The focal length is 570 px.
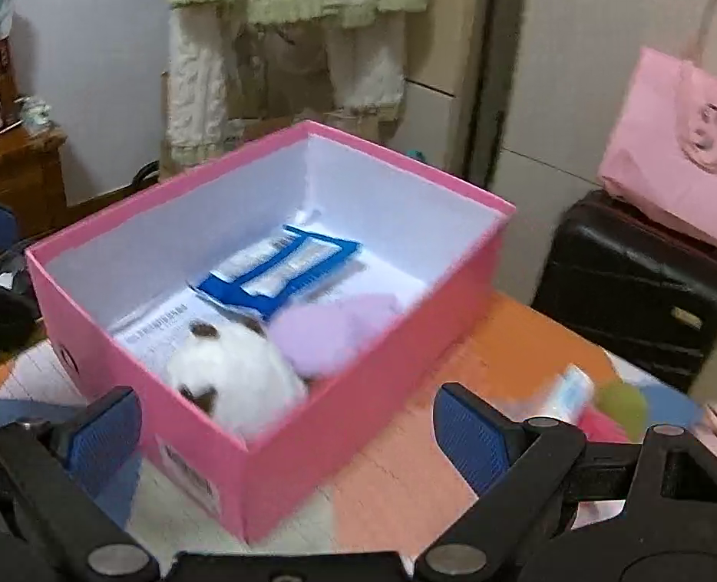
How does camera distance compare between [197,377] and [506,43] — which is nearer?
[197,377]

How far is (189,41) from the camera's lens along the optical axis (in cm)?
95.8

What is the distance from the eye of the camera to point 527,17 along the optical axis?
38.43 inches

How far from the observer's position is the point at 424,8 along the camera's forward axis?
110.4cm

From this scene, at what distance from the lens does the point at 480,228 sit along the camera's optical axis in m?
0.45

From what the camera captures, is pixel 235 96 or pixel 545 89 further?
pixel 235 96

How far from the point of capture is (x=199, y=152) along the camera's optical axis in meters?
1.09

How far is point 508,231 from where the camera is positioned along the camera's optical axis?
123.9 cm

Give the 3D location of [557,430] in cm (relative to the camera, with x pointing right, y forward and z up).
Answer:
(3.8, 10.2, -2.6)

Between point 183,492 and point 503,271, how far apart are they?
107.7 centimetres

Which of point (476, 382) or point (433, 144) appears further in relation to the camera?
point (433, 144)

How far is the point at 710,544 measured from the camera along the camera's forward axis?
2.15 inches

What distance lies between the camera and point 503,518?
69mm

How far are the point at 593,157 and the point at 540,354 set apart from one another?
0.72 m

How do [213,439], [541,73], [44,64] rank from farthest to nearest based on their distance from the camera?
1. [44,64]
2. [541,73]
3. [213,439]

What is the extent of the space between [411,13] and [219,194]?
3.299 ft

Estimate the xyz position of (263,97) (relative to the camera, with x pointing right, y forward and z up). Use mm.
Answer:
(-264, 1563, 557)

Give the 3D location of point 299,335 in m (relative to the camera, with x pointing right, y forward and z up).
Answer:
(-0.041, 0.398, -0.031)

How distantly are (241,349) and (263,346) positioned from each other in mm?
16

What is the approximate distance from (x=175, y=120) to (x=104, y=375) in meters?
0.86

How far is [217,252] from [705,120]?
80.7cm

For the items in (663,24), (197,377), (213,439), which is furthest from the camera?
(663,24)

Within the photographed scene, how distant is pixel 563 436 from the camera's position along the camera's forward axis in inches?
3.86
